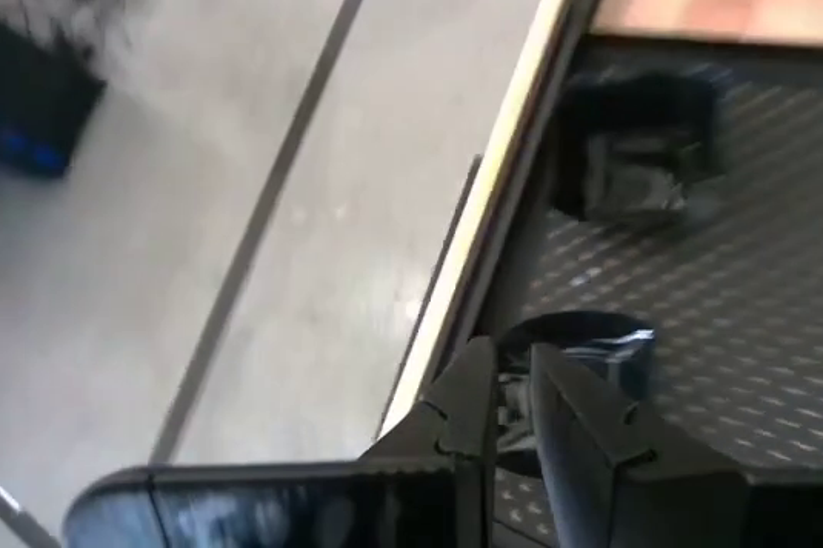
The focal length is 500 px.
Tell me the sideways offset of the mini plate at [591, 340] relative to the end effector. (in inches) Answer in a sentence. Measured left/right from the fingertips, the mini plate at [591, 340] sits 2.0 inches right.
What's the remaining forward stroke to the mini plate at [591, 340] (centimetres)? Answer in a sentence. The approach-axis offset between the TCP and the mini plate at [591, 340] is 13.7 centimetres.
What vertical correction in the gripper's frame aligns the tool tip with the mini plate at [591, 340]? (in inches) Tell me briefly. Move 2.6 inches down.
